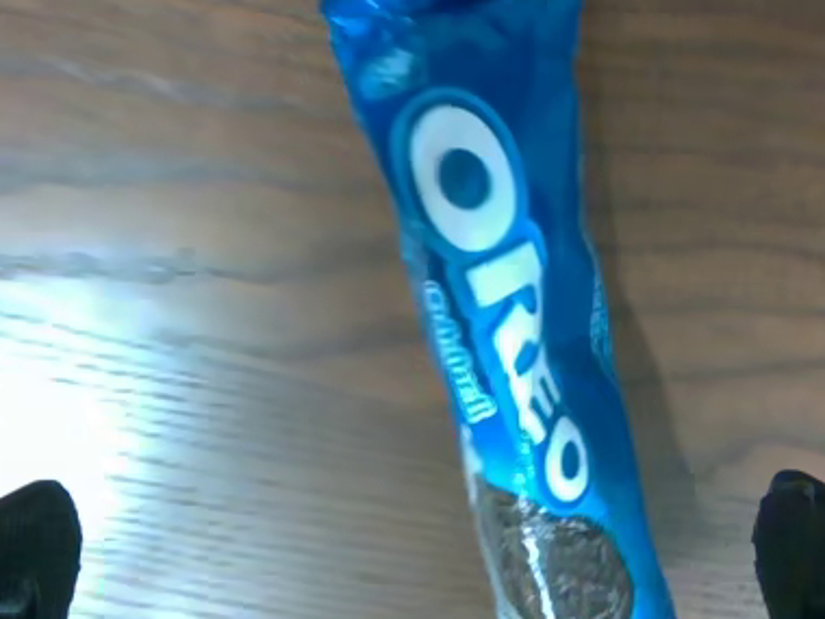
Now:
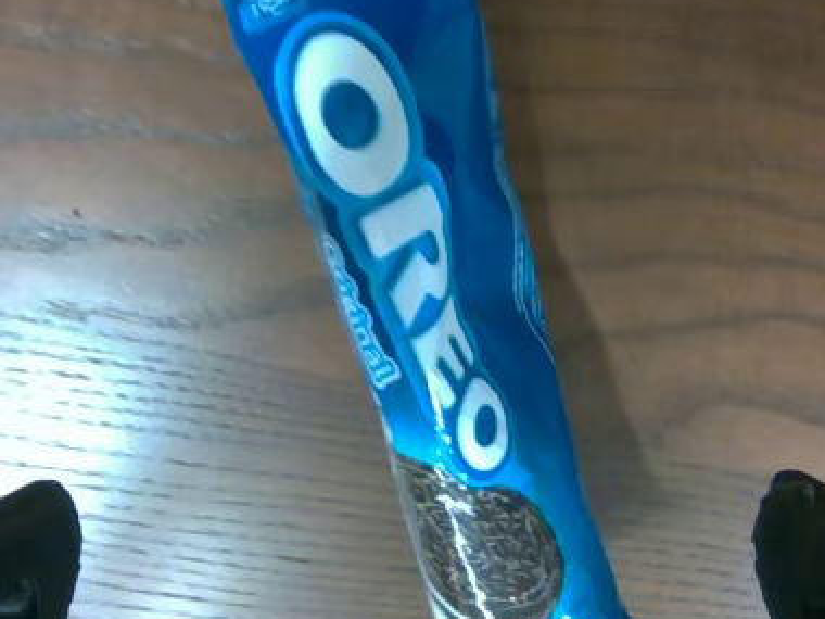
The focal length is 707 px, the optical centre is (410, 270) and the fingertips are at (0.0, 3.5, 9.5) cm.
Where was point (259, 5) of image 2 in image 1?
[380, 77]
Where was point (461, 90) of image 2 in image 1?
[560, 159]
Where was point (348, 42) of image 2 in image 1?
[464, 115]
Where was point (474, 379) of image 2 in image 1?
[561, 417]
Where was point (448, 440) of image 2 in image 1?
[537, 472]
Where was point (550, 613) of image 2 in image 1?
out of view
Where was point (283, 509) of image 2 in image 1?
[361, 529]
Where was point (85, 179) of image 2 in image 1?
[196, 219]
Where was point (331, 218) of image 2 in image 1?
[437, 268]
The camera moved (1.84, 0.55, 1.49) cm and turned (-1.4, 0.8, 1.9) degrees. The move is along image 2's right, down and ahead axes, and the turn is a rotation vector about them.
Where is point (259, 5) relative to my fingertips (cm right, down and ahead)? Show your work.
Same point in image 1: (380, 77)
Lens distortion: small
With the camera's turn undone = (380, 77) rotated by (1.4, -0.8, -1.9) degrees = (363, 59)
Shift in x = 363 - 259 = 104 px
Pixels from centre = 363 - 410 = -47 px
Depth = (focal length * move right - pixels from centre * move ahead) / shift = (707 * 1.84 - (-47) * 1.49) / 104 = (1300.88 - (-70.03)) / 104 = 1370.91 / 104 = 13.2 cm
Right of the camera = (x - centre x) * depth / focal length = (259 - 410) * 13.2 / 707 = -2.8 cm
Down from the camera = (y - centre y) * depth / focal length = (5 - 270) * 13.2 / 707 = -4.9 cm
Offset = (right, down, depth) - fingertips = (-2.8, -4.9, 13.2) - (0.0, 3.5, 9.5) = (-2.8, -8.4, 3.7) cm
Would the fingertips close on that exact spot? no
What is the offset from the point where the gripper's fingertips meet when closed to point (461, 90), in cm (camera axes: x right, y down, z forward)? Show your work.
Same point in image 1: (560, 159)
Lens distortion: small
With the camera's turn undone = (560, 159) rotated by (1.4, -0.8, -1.9) degrees = (546, 137)
Shift in x = 546 - 461 = 85 px
Pixels from centre = 546 - 410 = 136 px
Depth = (focal length * move right - pixels from centre * move ahead) / shift = (707 * 1.84 - 136 * 1.49) / 85 = (1300.88 - 202.64) / 85 = 1098.24 / 85 = 12.9 cm
Right of the camera = (x - centre x) * depth / focal length = (461 - 410) * 12.9 / 707 = 0.9 cm
Down from the camera = (y - centre y) * depth / focal length = (90 - 270) * 12.9 / 707 = -3.3 cm
Offset = (right, down, depth) - fingertips = (0.9, -3.3, 12.9) - (0.0, 3.5, 9.5) = (0.9, -6.8, 3.4) cm
Would the fingertips close on that exact spot? no
